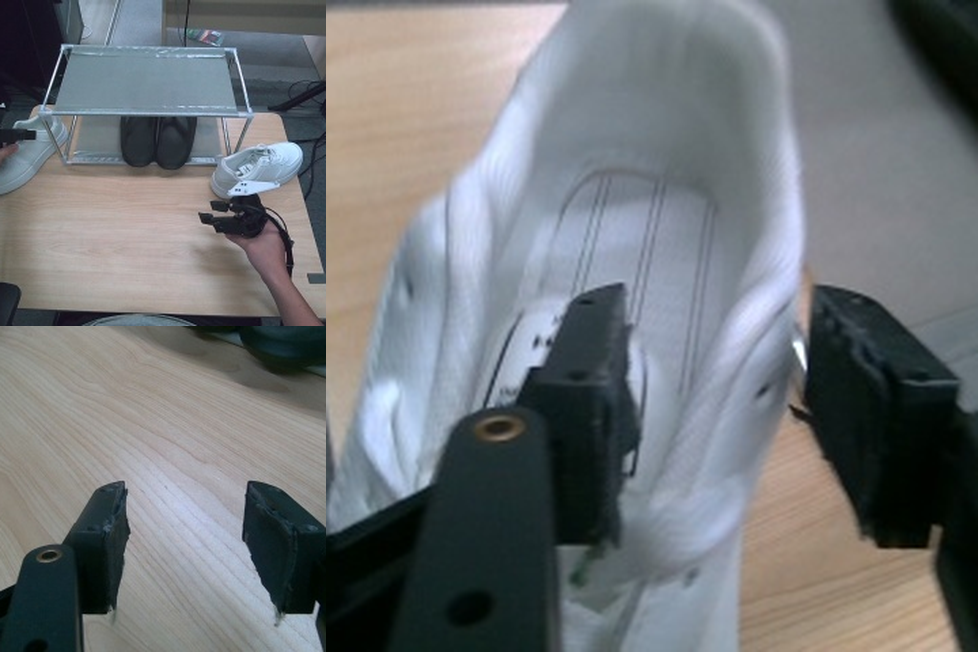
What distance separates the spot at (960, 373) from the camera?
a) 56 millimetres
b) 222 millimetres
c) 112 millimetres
b) 222 millimetres
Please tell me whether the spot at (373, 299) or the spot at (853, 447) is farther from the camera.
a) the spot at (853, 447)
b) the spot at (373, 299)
b) the spot at (373, 299)
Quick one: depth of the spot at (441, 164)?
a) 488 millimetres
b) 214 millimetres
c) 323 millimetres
b) 214 millimetres
